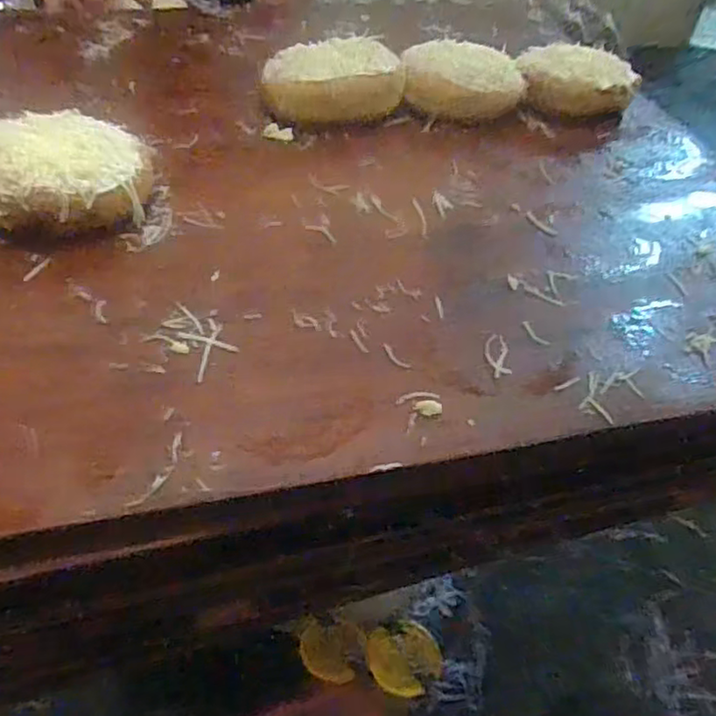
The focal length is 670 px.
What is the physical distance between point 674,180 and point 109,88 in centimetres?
41.6

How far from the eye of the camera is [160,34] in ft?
1.95

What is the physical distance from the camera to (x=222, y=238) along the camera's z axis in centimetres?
37.5

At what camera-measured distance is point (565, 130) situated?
0.51 metres

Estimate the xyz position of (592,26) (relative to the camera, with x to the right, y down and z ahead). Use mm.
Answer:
(644, -911, 1834)

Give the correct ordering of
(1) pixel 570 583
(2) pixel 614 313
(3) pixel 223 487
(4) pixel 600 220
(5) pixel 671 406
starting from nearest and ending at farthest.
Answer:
(3) pixel 223 487, (5) pixel 671 406, (2) pixel 614 313, (4) pixel 600 220, (1) pixel 570 583

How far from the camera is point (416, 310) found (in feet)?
1.12

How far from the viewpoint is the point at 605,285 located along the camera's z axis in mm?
364

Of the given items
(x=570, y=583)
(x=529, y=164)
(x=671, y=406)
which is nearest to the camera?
(x=671, y=406)

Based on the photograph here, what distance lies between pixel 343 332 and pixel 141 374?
9.7cm

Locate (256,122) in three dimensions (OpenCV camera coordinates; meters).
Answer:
(-0.074, -0.171, 0.484)

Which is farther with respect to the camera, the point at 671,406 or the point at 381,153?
the point at 381,153

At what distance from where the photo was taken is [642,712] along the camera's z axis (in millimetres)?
689

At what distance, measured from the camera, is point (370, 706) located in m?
0.63

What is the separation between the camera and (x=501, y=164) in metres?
0.46

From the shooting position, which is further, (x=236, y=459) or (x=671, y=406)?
(x=671, y=406)

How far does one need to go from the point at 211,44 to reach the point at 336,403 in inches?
17.05

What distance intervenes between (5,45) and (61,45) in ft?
0.15

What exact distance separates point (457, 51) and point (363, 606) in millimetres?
584

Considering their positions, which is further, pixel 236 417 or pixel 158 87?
pixel 158 87

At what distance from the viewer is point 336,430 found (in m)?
0.28

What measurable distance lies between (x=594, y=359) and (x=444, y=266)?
0.319 ft

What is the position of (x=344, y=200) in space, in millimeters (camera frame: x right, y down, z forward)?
(-8, -98, 414)
